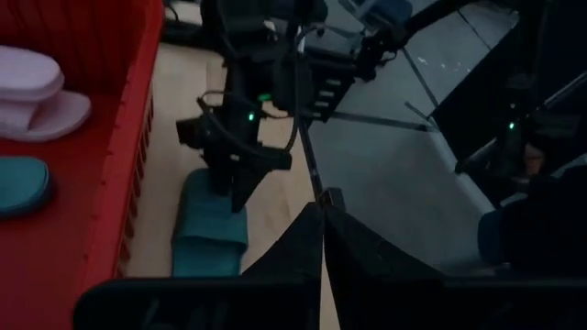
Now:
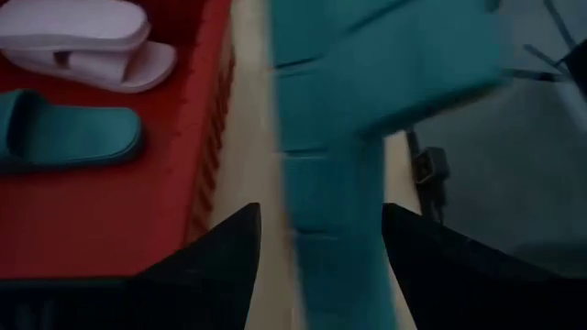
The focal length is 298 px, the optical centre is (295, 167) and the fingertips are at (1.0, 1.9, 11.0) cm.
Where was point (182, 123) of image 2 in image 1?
[105, 174]
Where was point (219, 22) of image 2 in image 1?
[144, 85]
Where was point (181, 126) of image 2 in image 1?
[104, 176]
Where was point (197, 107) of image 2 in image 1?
[124, 160]
